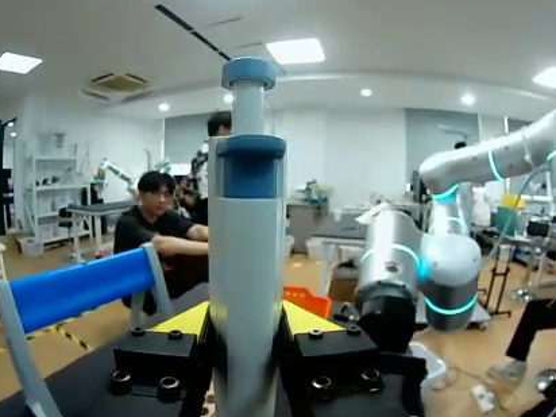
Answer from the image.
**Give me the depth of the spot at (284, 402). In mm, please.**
Roughly 435 millimeters.

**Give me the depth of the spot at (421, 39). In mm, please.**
Roughly 2395 millimeters.

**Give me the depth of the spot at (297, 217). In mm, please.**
Roughly 4086 millimeters.

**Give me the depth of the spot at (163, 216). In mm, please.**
Roughly 1617 millimeters.

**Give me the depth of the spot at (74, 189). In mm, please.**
Roughly 4126 millimeters.

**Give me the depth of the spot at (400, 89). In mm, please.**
Roughly 3936 millimeters.

